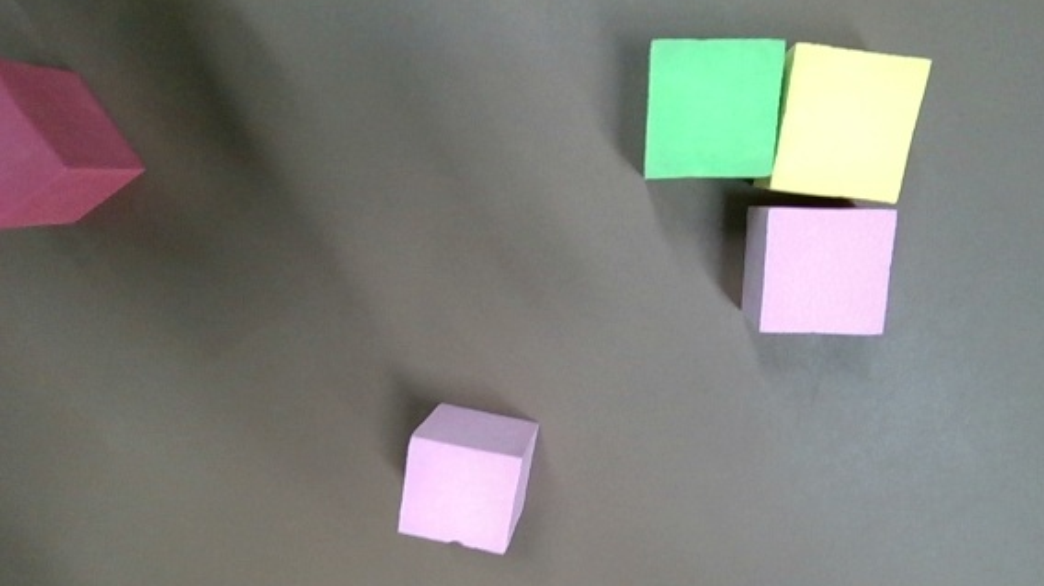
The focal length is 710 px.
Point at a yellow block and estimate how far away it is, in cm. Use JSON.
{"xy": [851, 101], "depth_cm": 31.8}
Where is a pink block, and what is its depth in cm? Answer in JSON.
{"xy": [67, 160], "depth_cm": 35.2}
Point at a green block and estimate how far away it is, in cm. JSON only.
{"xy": [712, 118], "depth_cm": 32.4}
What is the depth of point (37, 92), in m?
0.355
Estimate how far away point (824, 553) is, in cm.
44.5
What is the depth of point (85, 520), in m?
0.475
